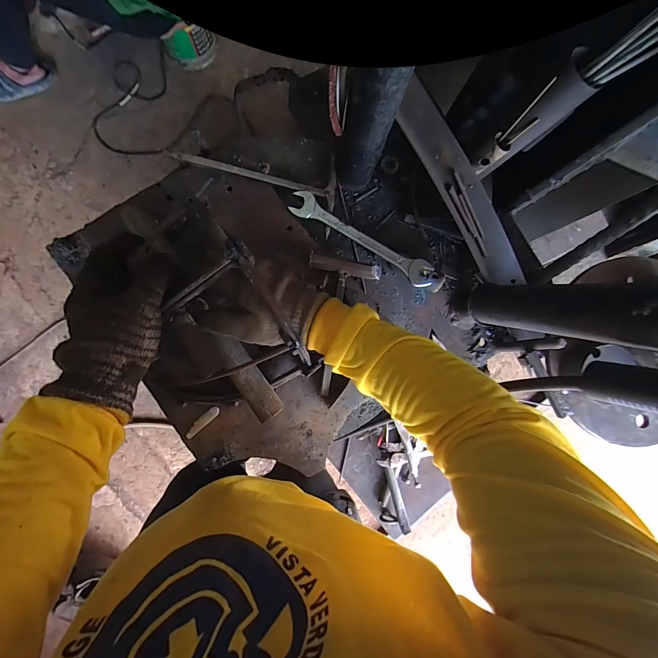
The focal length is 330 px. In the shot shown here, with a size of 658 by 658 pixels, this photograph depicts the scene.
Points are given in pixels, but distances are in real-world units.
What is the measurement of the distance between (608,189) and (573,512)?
524 millimetres

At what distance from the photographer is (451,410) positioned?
29.1cm

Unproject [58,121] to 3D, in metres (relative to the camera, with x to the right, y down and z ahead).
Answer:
(-1.019, -0.782, 1.240)

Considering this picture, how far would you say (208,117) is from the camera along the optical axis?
1.237m

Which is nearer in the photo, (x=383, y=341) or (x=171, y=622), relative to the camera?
(x=171, y=622)

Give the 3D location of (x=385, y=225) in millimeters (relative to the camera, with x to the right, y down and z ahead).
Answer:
(80, -147, 470)

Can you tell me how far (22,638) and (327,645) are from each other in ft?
0.609

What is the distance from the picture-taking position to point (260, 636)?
209 millimetres

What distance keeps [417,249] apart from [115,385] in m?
0.398

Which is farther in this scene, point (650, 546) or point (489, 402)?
point (489, 402)

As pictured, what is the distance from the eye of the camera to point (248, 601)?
22.7 cm

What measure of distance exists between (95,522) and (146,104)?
5.135 feet

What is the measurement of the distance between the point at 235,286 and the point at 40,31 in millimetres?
1793

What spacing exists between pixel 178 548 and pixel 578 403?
18.39 inches

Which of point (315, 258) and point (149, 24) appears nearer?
point (315, 258)

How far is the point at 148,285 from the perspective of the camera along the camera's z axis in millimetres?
297

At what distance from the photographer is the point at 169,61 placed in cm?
130.1

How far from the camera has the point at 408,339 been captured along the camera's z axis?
12.99 inches

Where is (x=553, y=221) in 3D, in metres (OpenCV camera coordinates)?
(0.412, -0.197, 0.604)

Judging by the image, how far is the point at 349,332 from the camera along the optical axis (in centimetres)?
33.3

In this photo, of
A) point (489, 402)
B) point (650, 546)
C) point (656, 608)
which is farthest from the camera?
point (489, 402)

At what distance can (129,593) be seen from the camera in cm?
24.3

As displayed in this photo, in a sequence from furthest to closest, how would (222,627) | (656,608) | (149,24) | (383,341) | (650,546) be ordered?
1. (149,24)
2. (383,341)
3. (222,627)
4. (650,546)
5. (656,608)
